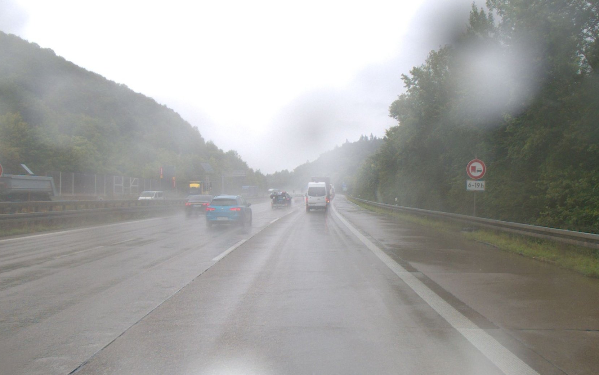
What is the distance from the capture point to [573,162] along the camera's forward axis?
23662 mm

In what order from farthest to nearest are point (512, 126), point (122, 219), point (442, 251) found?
point (122, 219), point (512, 126), point (442, 251)

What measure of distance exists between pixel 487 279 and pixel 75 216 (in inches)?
659

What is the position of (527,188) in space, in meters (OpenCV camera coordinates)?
(10.36, 0.07, 26.15)

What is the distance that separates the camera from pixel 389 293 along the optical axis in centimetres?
909

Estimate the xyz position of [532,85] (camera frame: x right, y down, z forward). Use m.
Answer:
(8.96, -3.74, 22.22)

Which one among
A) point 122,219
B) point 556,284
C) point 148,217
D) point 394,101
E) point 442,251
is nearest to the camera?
point 556,284

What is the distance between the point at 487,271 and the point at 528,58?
798cm

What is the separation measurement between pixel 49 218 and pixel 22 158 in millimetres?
2524

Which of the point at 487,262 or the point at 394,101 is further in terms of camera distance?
the point at 394,101

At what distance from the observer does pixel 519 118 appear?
2651cm

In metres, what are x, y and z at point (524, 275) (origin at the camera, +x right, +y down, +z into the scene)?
(8.59, 3.21, 21.99)

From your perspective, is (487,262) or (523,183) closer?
(487,262)

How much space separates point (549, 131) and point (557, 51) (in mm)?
3606

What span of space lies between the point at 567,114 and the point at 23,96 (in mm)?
22584

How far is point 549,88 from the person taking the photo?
22.1 m

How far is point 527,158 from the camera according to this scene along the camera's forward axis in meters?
21.7

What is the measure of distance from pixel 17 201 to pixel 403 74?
3388 cm

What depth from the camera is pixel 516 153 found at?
2524 centimetres

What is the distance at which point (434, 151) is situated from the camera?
2313 centimetres

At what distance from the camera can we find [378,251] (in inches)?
614

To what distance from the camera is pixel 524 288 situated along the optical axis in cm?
2191
